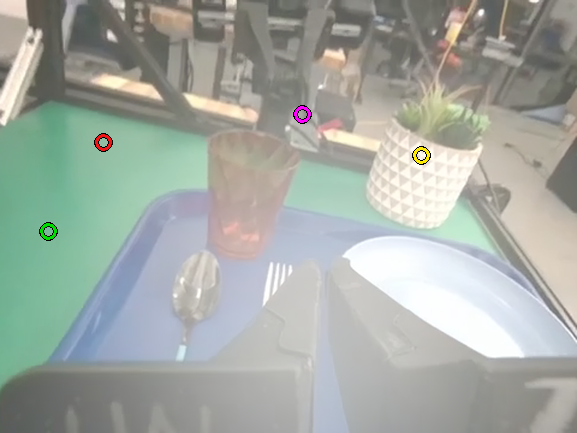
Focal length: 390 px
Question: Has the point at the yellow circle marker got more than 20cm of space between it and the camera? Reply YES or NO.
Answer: YES

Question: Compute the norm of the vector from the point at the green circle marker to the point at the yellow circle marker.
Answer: 42.9cm

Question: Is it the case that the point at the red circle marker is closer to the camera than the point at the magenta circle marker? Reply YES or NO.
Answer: YES

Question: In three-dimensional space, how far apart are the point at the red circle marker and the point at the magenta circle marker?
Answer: 32.1cm

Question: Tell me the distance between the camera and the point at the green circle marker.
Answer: 38.3cm

